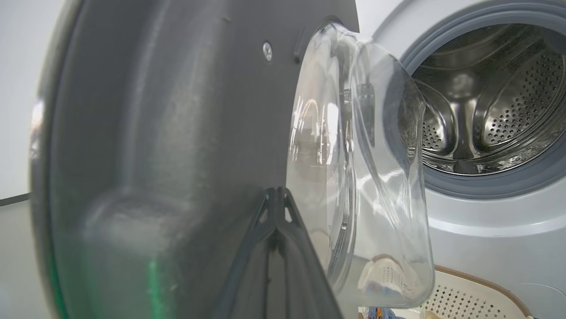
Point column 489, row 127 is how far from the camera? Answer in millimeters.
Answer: 594 millimeters.
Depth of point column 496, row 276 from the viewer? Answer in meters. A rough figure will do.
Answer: I'd estimate 0.43 meters.
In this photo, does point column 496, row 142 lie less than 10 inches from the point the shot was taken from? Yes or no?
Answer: no
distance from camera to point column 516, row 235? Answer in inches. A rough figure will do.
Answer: Maybe 15 inches.
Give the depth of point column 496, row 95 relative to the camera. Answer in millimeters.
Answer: Around 557 millimeters.
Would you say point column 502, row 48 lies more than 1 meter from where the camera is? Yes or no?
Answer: no
